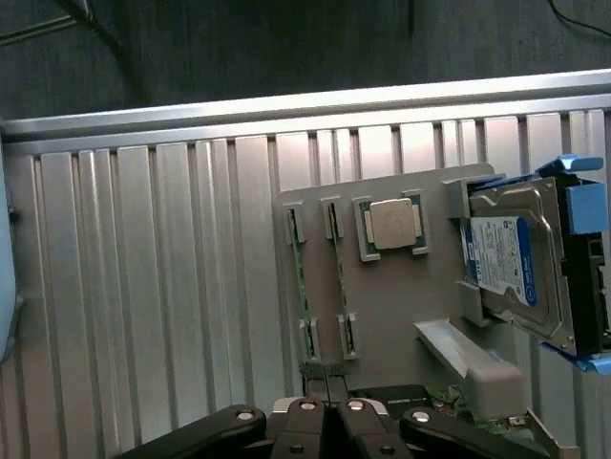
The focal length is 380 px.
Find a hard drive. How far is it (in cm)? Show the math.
Pixel: (533, 257)
Edge pixels: (533, 175), (538, 336)
Span in pixels = sqrt((538 - 533)**2 + (336 - 175)**2) = 161 px
True span ~ 10.2 cm
Depth = focal length * true span / span in pixels = 380 * 10.2 / 161 = 24.1 cm
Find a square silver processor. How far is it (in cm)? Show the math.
Pixel: (393, 225)
Edge pixels: (389, 199), (396, 247)
Span in pixels = sqrt((396 - 389)**2 + (247 - 199)**2) = 49 px
True span ~ 4.3 cm
Depth = focal length * true span / span in pixels = 380 * 4.3 / 49 = 33.3 cm
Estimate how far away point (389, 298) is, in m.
0.357
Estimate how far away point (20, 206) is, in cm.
37.6
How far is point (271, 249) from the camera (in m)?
0.367
